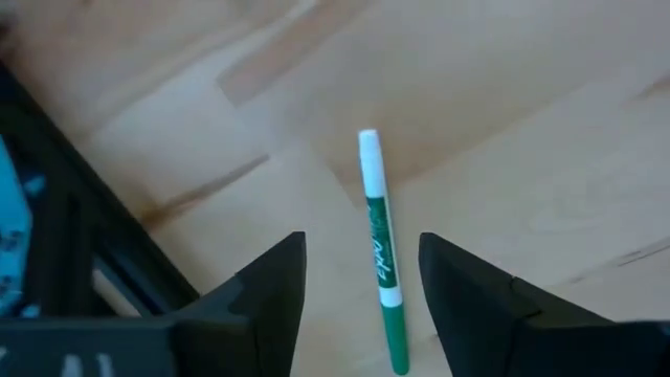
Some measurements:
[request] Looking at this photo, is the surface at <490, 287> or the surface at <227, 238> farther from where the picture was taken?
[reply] The surface at <227, 238>
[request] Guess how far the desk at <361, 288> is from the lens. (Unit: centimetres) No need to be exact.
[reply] 19 cm
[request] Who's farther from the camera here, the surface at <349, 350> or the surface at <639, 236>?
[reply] The surface at <349, 350>
